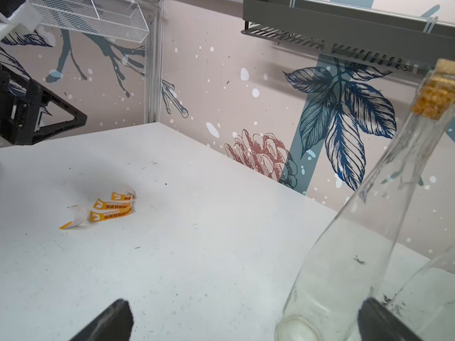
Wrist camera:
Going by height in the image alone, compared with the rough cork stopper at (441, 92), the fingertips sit lower.
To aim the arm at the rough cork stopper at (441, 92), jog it 0.132 m right and 0.066 m up.
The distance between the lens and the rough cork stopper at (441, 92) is 0.158 m.
